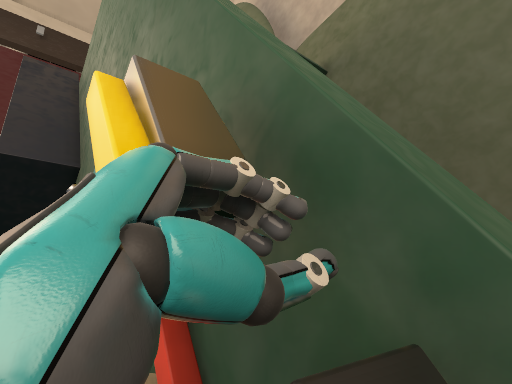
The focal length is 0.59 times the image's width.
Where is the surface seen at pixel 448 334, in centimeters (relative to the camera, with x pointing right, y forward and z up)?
(6.4, 10.3, -4.7)

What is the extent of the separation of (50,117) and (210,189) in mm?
921

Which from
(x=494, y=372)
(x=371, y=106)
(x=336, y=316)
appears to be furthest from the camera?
(x=371, y=106)

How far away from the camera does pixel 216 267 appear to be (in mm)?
60

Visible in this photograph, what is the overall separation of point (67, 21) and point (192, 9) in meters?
5.340

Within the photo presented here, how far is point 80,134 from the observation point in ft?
2.755

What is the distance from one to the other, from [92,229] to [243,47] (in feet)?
0.718

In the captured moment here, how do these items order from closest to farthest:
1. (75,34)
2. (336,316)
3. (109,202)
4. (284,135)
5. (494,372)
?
(109,202)
(494,372)
(336,316)
(284,135)
(75,34)

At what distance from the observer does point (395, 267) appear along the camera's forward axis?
120mm

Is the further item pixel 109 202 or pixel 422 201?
pixel 422 201

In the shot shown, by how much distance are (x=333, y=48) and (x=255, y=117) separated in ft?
4.087

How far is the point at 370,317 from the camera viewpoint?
0.125 meters

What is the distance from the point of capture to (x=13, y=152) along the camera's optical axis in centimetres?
67.6

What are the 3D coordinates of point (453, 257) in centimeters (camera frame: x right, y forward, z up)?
(6.7, 10.5, -2.2)

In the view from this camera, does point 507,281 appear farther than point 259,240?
No

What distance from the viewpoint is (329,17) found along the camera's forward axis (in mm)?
1354

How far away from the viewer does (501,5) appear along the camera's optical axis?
2.723ft

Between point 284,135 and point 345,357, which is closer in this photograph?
point 345,357

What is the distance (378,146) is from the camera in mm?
134

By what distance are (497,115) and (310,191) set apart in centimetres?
88.7

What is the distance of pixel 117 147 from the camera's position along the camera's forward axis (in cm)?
11.9

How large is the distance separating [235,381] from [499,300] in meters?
0.147

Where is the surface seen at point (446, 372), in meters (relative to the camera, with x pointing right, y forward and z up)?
(0.062, 0.102, -0.059)
